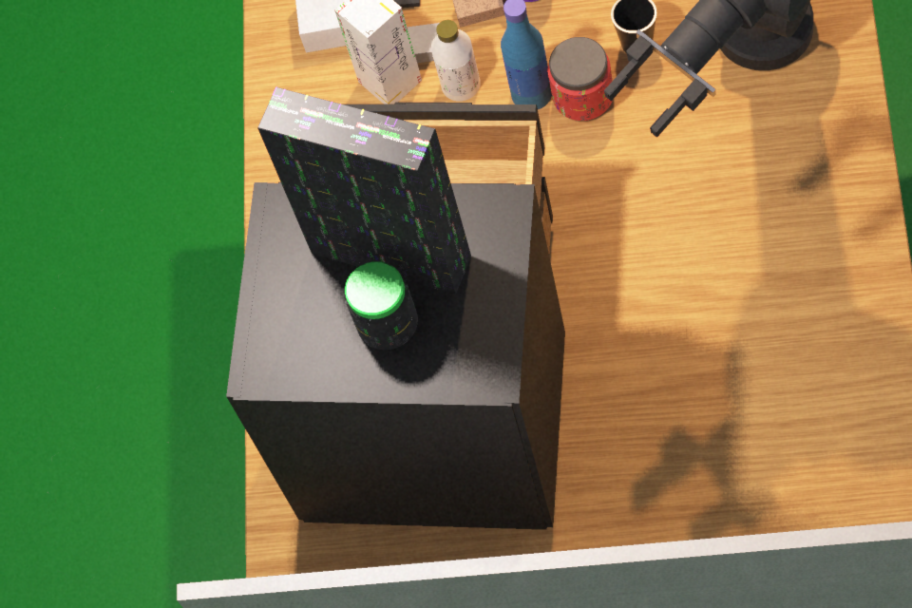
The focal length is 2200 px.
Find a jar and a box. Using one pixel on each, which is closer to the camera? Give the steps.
Jar: at (579, 78), depth ≈ 308.1 cm
Box: at (367, 187), depth ≈ 240.2 cm
Depths: 240.2 < 308.1
Answer: box
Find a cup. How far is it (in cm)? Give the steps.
Location: (633, 20)
Edges: (615, 26), (654, 26)
Apparent size = 654 - 615 = 39 px
Physical size ≈ 5.7 cm
Distance = focal length × physical size / apparent size = 2200 × 5.7 / 39 = 321.5 cm
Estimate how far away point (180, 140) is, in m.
3.967
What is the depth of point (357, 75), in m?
3.216
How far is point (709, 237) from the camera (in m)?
3.059
